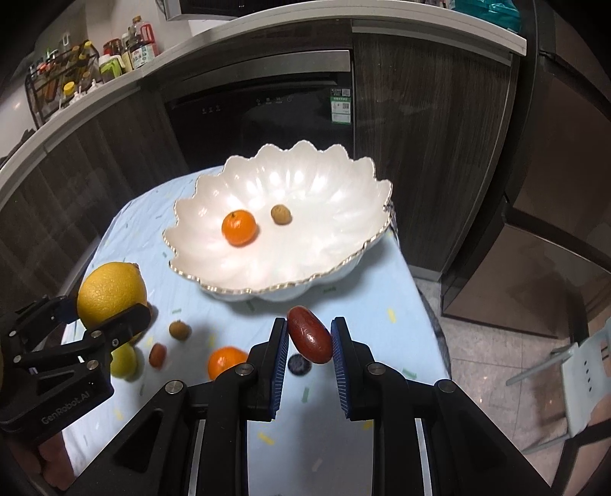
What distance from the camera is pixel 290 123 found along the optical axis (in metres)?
0.491

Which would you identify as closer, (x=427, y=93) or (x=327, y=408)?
(x=327, y=408)

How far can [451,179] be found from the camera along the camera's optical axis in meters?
0.446

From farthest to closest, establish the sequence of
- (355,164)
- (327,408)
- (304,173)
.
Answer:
(304,173), (355,164), (327,408)

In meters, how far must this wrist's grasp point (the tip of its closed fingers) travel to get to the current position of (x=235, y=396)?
0.073

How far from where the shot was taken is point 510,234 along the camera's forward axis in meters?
0.353

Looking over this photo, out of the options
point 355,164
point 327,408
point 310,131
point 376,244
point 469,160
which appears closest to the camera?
point 327,408

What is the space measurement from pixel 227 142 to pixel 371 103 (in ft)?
1.362

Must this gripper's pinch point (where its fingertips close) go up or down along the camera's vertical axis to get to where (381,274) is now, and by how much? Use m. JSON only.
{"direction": "up", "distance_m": 0.024}

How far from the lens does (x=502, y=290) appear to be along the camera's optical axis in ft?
1.571

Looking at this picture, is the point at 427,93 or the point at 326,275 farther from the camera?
the point at 427,93

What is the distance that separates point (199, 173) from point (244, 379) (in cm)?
51.6

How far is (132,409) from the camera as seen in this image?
0.569 ft

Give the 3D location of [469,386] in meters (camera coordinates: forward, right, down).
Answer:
(0.538, 0.503, 0.388)

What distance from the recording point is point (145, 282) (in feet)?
0.955

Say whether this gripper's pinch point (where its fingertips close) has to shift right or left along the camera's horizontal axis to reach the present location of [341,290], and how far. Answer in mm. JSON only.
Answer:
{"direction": "right", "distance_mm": 34}

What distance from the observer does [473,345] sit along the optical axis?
615mm

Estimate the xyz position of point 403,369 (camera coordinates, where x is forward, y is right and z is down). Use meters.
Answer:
(0.191, 0.087, 0.099)

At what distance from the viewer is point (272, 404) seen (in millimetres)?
63

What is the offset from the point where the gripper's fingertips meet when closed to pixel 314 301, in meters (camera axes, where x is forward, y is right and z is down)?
(0.119, 0.005, 0.005)

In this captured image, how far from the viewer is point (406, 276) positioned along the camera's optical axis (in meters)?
0.249

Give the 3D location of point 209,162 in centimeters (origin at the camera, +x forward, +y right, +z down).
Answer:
(67.7, -33.0, -33.1)

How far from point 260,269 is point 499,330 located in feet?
2.809

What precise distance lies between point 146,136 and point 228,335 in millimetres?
724

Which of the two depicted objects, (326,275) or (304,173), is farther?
(304,173)

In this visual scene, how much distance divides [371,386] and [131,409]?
0.281 metres

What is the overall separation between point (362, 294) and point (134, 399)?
0.297 meters
